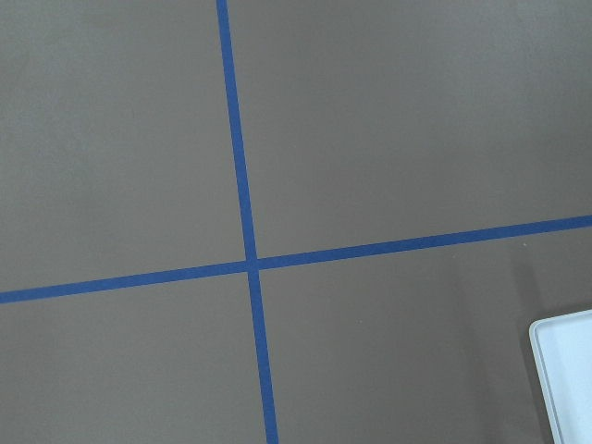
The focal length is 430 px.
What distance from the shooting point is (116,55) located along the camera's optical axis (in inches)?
16.11

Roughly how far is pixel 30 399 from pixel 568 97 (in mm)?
556

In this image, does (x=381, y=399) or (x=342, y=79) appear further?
(x=342, y=79)

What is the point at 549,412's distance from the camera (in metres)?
0.362

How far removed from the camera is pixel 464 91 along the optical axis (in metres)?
0.401

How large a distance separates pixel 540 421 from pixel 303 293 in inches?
9.03

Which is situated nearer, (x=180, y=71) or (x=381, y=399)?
(x=381, y=399)

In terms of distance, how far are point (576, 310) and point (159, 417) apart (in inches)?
14.77

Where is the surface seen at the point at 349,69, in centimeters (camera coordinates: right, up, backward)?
(5.0, 14.5, -40.5)

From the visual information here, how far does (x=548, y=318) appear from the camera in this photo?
1.224ft

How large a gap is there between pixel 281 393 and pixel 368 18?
0.355 meters

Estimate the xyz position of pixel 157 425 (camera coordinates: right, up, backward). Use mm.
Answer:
(-119, -172, -369)

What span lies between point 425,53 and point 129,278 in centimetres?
34.4

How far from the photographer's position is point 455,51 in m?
0.406

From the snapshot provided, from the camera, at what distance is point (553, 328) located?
0.372m

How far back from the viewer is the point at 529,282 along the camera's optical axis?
0.380m

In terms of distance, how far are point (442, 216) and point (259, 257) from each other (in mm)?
169

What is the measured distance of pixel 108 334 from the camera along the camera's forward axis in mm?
379

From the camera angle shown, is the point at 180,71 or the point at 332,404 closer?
the point at 332,404

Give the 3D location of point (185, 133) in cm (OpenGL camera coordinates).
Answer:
(-10.3, 8.4, -39.9)

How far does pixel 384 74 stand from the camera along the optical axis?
1.324 feet
